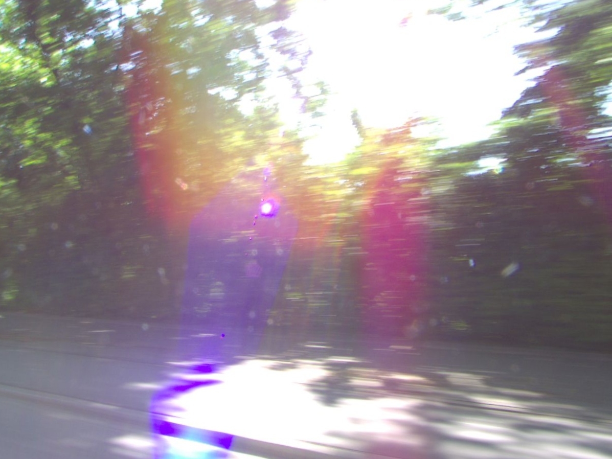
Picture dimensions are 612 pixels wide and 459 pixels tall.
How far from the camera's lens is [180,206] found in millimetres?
11363

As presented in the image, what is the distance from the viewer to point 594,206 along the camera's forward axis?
29.1 ft

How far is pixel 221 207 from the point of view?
39.4 feet

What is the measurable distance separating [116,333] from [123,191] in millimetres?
4327

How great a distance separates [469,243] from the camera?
31.0 ft

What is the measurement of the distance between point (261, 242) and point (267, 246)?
1351 millimetres

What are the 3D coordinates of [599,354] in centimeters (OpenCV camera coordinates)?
(480, 202, 895)

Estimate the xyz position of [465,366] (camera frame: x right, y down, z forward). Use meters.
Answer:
(2.36, 1.99, 7.82)

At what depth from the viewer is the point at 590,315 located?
8671mm

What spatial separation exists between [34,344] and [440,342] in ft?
26.4

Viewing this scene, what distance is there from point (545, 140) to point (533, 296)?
8.33ft

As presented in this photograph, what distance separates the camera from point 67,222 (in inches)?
536

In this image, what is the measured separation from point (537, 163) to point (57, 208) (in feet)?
39.5

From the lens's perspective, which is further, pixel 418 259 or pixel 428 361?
pixel 418 259

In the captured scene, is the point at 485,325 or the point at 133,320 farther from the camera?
the point at 133,320

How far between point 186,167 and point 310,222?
346 cm

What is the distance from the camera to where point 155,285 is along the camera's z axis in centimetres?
1222

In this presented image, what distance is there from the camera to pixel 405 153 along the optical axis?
39.6 feet

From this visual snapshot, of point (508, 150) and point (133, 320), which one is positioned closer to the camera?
point (508, 150)

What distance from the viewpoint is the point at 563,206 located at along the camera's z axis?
9.38 metres

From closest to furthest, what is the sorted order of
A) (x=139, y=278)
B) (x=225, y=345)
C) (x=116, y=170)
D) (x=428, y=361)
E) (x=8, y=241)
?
(x=428, y=361) < (x=225, y=345) < (x=116, y=170) < (x=139, y=278) < (x=8, y=241)

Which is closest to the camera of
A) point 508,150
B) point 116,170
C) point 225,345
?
point 225,345

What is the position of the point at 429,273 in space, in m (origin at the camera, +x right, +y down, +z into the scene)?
(2.25, 0.80, 9.70)
